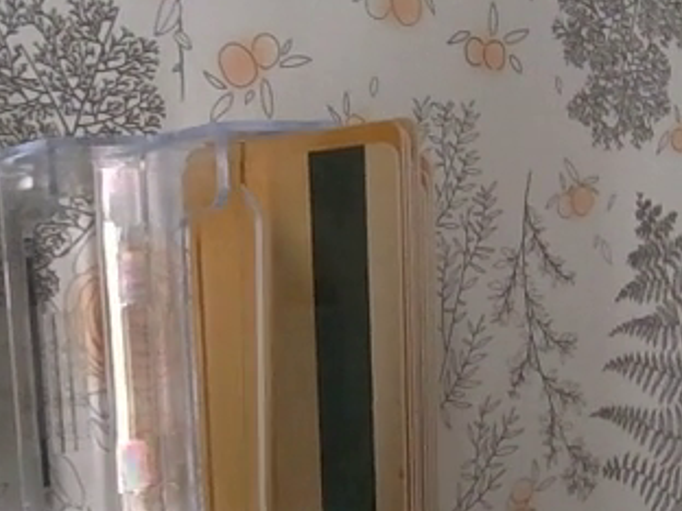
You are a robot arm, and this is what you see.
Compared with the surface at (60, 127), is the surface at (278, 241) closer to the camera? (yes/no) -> Yes.
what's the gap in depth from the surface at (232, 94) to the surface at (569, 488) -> 6.8 cm.
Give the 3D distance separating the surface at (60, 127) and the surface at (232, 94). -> 5.1 cm.
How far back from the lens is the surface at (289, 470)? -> 15.4 cm.
